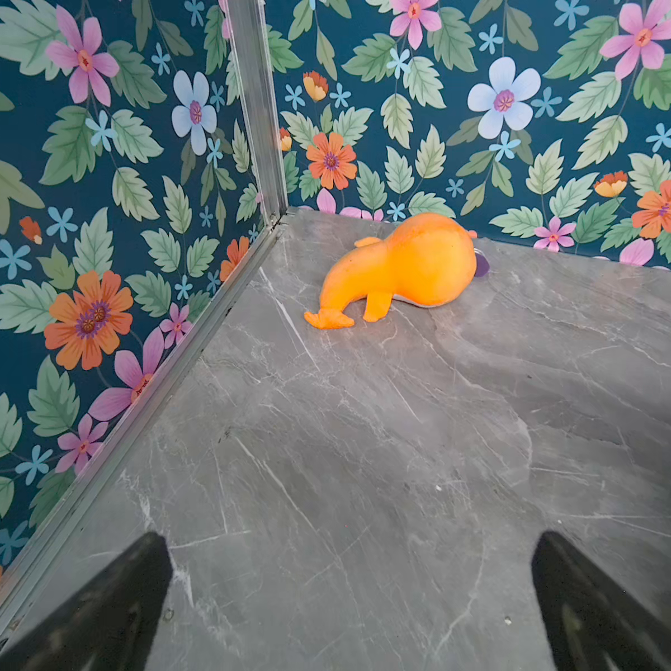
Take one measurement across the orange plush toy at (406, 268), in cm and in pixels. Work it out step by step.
Actual span ~ 19.8 cm
Edges: (320, 301), (472, 243)
Span in the image = sqrt((472 - 320)**2 + (301 - 243)**2) = 163 px
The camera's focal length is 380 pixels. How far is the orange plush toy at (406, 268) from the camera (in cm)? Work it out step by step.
Depth = focal length * actual span / span in the image = 380 * 19.8 / 163 = 46.2 cm
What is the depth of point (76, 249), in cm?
36.3
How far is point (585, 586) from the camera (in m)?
0.081
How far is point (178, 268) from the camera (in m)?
0.504
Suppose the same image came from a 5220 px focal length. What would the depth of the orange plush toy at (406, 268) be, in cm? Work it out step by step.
Depth = focal length * actual span / span in the image = 5220 * 19.8 / 163 = 634.1 cm
